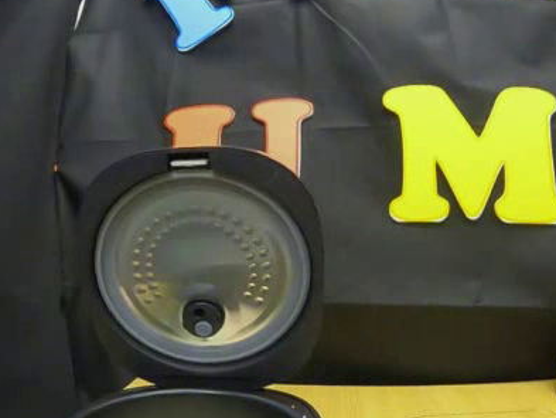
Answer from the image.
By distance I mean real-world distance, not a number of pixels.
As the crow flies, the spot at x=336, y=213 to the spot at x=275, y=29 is 48.1 centimeters.
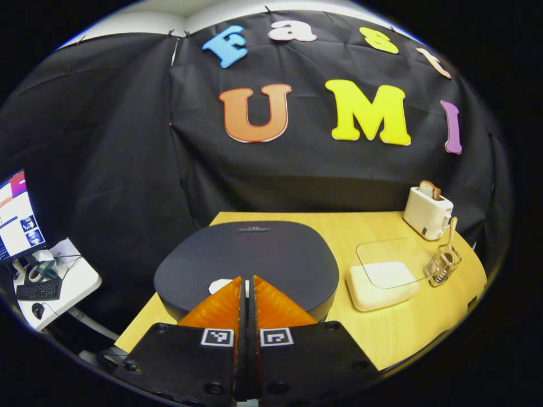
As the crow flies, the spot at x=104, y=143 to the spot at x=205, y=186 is 53.9 centimeters.
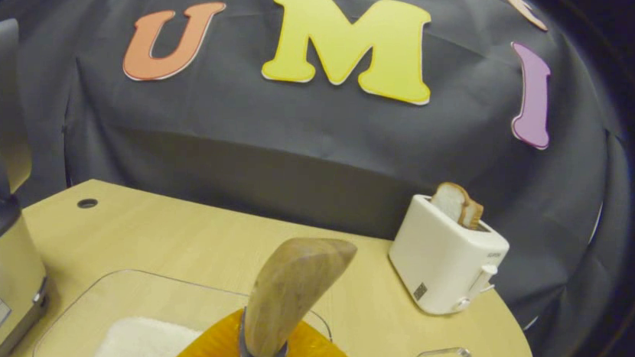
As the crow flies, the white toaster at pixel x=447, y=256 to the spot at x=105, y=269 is 49.7 centimeters.
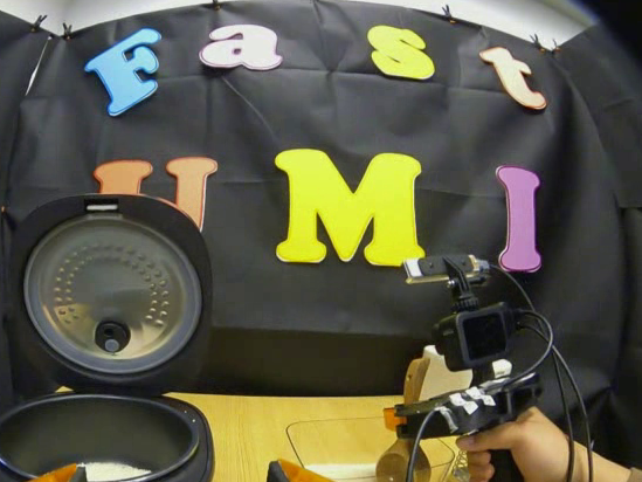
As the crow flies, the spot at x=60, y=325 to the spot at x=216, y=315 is 47.4 centimeters.
